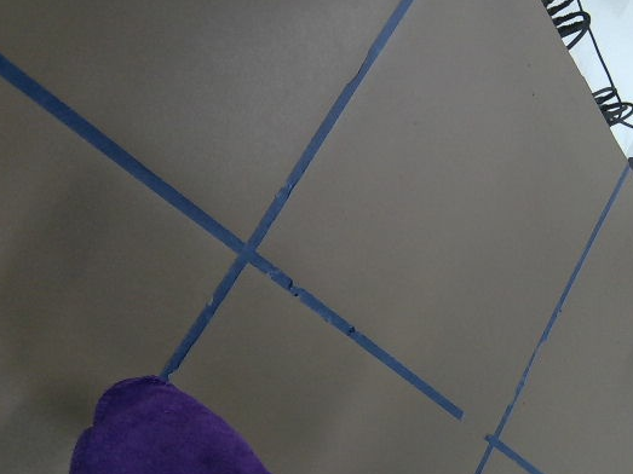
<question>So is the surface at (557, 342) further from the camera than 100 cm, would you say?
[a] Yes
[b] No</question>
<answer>[b]</answer>
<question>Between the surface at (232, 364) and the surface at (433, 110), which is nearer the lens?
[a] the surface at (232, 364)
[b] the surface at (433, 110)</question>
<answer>[a]</answer>
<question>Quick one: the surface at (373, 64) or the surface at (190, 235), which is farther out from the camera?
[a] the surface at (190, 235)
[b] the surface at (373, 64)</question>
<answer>[b]</answer>
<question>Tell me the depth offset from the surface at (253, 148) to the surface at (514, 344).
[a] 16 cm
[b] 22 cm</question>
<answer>[b]</answer>
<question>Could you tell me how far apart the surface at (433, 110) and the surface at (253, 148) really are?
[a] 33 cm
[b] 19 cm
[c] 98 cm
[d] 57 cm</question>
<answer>[b]</answer>
